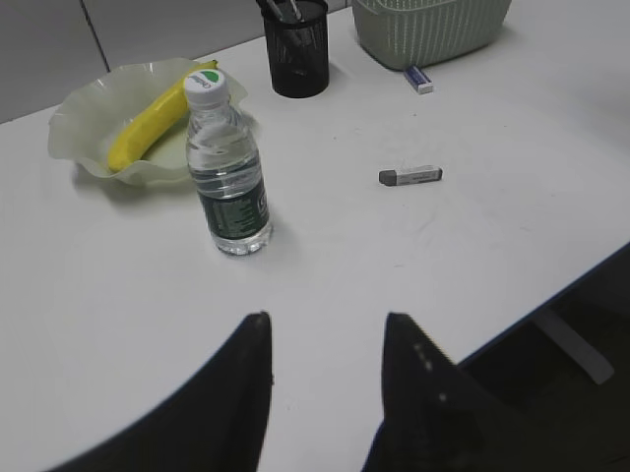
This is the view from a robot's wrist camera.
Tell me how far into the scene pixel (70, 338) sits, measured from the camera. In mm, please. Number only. 403
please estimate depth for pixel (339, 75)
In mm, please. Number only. 659
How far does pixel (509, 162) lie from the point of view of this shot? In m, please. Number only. 0.521
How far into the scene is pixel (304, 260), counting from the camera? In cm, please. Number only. 44.6
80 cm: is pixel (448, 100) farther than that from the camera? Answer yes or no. no
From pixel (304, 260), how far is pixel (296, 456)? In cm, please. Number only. 16.9
